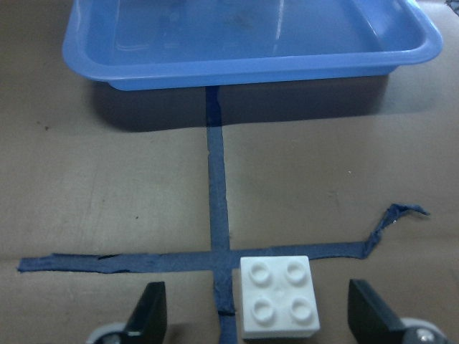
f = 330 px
Is the gripper to the left of the tray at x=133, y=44 in the image? -> No.
Project the fingertip-to-tray vector onto the approach axis: how long is it (m)? -> 0.125 metres.
